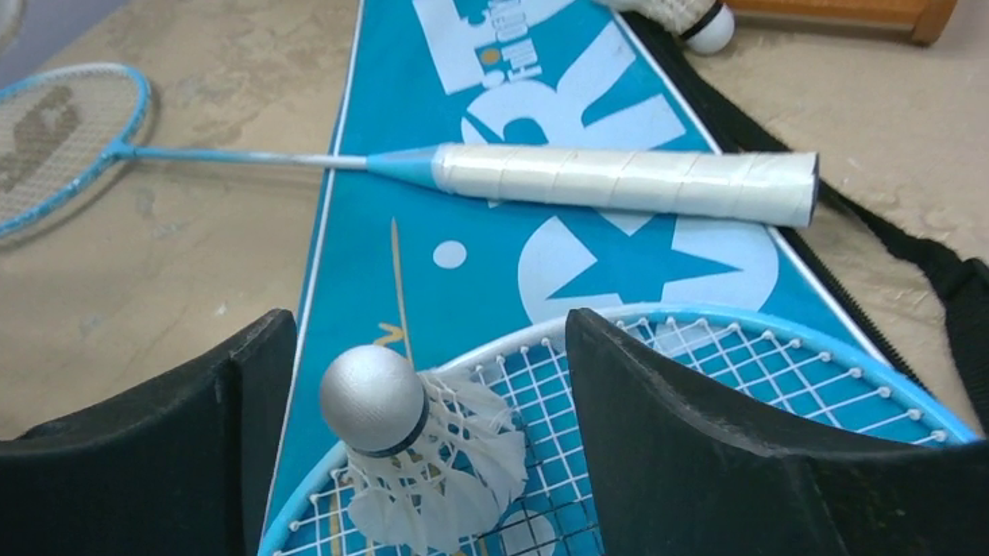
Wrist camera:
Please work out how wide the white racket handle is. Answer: About 2.5 centimeters
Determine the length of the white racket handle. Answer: About 16.1 centimeters
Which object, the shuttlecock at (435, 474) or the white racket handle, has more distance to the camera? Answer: The white racket handle
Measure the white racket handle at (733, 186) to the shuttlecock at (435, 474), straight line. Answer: About 16.3 centimeters
